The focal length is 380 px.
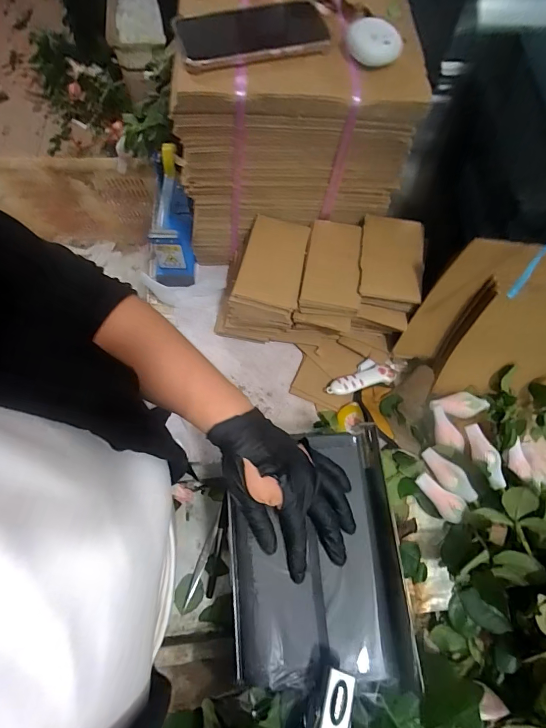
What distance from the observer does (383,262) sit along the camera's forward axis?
522 millimetres

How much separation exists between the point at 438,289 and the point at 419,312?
0.046 meters

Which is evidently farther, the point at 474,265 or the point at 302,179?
the point at 302,179

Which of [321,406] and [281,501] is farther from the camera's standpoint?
[321,406]

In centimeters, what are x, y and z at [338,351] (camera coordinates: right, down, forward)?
(10.5, -2.0, 60.8)

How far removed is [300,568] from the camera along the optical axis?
341 mm

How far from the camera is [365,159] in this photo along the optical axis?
1.590 ft

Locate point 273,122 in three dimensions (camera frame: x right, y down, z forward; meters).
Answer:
(0.000, -0.276, 0.431)

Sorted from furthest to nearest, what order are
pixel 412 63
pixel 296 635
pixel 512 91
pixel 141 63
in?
pixel 141 63 → pixel 512 91 → pixel 412 63 → pixel 296 635

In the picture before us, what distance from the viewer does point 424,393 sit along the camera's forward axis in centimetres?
56.9

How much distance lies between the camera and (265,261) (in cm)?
53.6

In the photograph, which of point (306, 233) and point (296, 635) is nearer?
point (296, 635)

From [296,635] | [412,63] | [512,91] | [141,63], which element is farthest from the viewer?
[141,63]

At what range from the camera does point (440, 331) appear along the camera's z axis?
0.538 meters

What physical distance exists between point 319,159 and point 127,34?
226.4 cm

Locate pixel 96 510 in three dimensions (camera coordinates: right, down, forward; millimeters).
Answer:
(-87, 72, 185)

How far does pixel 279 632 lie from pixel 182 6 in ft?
2.389

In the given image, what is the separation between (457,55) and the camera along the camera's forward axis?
1.469 feet

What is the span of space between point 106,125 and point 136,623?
2540 millimetres

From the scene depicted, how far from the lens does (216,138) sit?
44.7cm

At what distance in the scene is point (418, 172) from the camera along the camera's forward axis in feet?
2.026

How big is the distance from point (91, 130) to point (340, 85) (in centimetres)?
223.4

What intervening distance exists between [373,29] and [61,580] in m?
0.556
